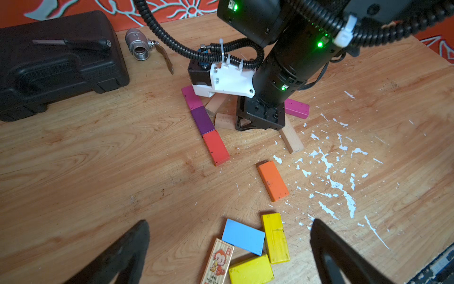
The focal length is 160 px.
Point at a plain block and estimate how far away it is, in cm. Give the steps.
Location: (199, 113)
Opposite edges: (196, 108), (208, 132)
Size in the image = √((208 − 196)² + (132 − 108)²) = 27 px
Physical size ≈ 5.6 cm
Depth = focal length × physical size / size in the image = 160 × 5.6 / 27 = 33.2 cm
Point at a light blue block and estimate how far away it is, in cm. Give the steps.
Location: (242, 236)
Opposite edges: (224, 229), (263, 244)
Size in the image = √((263 − 224)² + (244 − 229)²) = 42 px
Physical size ≈ 5.9 cm
Depth = focal length × physical size / size in the image = 160 × 5.9 / 42 = 22.5 cm
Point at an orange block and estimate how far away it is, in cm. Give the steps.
Location: (276, 188)
Opposite edges: (264, 184), (281, 176)
Size in the image = √((281 − 264)² + (184 − 176)²) = 19 px
Physical size ≈ 3.1 cm
Depth = focal length × physical size / size in the image = 160 × 3.1 / 19 = 26.1 cm
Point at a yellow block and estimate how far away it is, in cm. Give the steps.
Location: (272, 221)
Opposite edges: (265, 240), (284, 236)
Size in the image = √((284 − 265)² + (240 − 236)²) = 19 px
Physical size ≈ 3.0 cm
Depth = focal length × physical size / size in the image = 160 × 3.0 / 19 = 25.3 cm
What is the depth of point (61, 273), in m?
0.216
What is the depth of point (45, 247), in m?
0.226
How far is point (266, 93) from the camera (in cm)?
21.2
